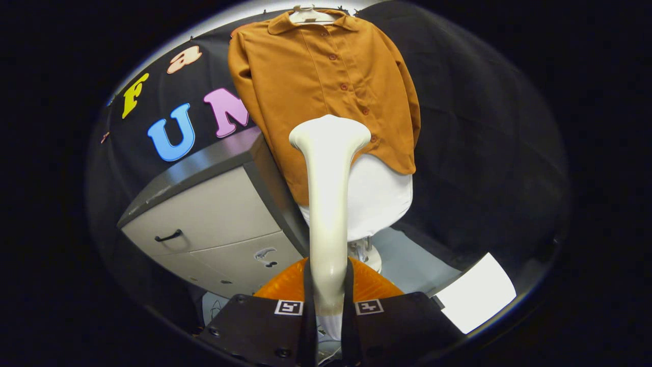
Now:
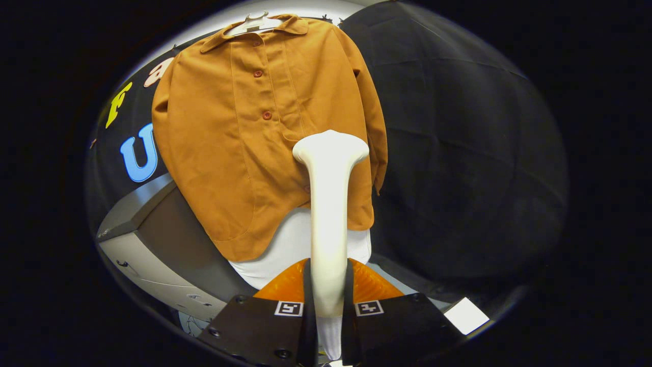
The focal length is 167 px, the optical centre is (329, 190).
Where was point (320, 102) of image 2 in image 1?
[377, 82]
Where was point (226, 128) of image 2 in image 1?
[312, 93]
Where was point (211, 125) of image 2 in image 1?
[300, 90]
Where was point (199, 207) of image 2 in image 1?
[285, 154]
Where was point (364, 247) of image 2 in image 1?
[405, 196]
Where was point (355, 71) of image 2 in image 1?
[397, 62]
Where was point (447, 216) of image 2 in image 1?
[465, 180]
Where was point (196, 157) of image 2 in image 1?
[287, 113]
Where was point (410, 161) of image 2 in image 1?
[433, 132]
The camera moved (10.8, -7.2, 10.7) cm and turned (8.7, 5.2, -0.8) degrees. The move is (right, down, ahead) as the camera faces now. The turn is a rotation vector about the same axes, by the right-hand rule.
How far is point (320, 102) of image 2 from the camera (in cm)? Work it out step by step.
Same point in image 1: (377, 82)
Lens distortion: too large to triangulate
Estimated depth ≈ 25.9 cm
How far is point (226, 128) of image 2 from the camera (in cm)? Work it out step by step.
Same point in image 1: (312, 93)
Lens distortion: too large to triangulate
Estimated depth ≈ 21.3 cm
